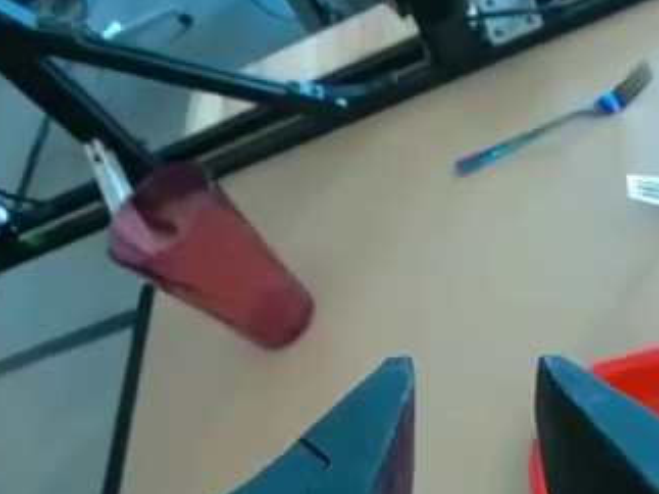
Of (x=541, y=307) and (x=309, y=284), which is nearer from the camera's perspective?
(x=541, y=307)

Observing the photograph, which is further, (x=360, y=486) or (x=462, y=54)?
(x=462, y=54)

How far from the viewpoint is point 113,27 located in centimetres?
354.7

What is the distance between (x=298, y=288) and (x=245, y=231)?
85 millimetres

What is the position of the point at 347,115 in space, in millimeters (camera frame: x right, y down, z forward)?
(21, -135, 699)

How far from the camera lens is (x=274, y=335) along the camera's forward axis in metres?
0.557

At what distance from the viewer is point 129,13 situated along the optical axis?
11.927 feet

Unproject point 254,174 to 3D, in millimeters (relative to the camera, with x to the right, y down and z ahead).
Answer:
(-78, -77, 742)

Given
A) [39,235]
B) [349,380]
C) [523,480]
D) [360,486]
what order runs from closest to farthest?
[360,486] < [523,480] < [349,380] < [39,235]

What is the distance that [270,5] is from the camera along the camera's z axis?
295.4 centimetres

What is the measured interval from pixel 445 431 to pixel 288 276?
186 millimetres

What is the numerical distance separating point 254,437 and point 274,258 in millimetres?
144

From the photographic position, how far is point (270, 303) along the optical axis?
0.536m

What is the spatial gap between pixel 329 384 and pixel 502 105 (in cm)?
29.7

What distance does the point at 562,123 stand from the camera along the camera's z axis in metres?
0.551

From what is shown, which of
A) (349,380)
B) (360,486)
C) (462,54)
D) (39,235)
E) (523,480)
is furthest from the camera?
(39,235)

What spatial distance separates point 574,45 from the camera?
1.963 ft

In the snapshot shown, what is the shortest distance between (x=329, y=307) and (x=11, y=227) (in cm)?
51.6

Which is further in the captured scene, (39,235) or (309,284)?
(39,235)

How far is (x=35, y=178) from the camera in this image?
330.5 cm

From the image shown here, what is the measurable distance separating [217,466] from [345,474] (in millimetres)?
505

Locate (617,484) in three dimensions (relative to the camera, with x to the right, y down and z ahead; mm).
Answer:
(32, 27, 70)

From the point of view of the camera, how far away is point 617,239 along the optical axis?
0.459m
